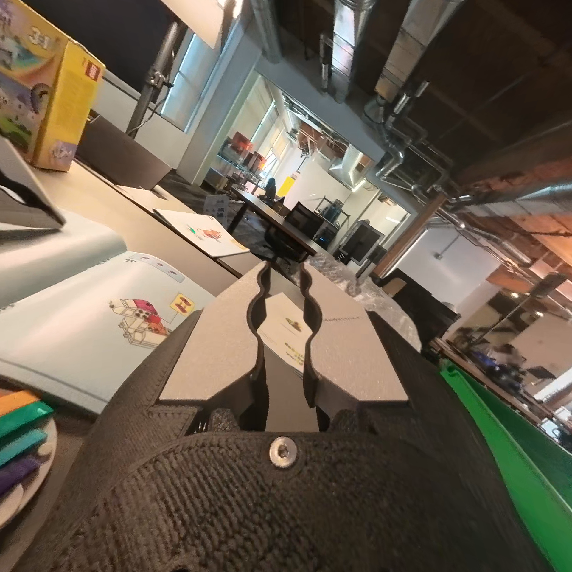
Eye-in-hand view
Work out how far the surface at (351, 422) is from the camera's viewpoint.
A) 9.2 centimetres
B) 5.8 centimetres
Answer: B) 5.8 centimetres
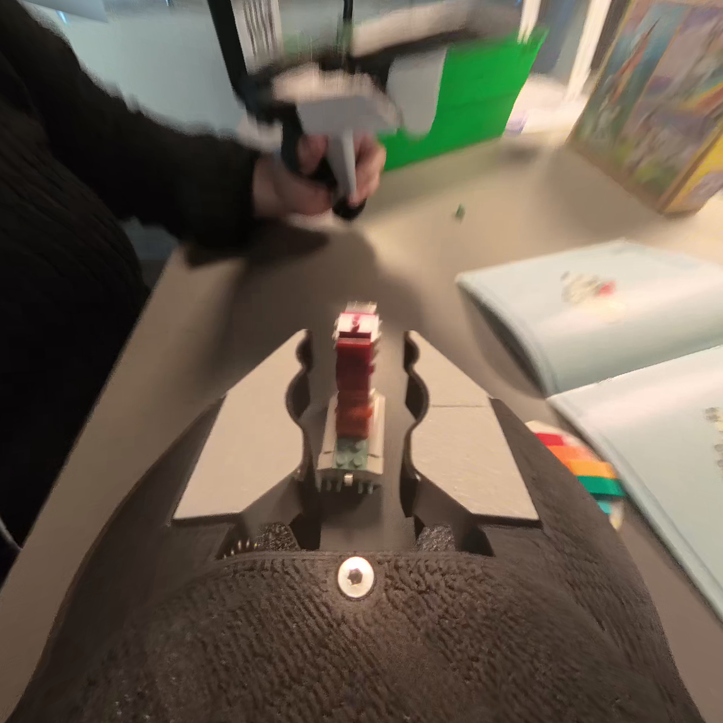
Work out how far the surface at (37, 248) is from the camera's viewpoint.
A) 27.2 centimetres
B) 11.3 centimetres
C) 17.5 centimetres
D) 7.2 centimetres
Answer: C) 17.5 centimetres
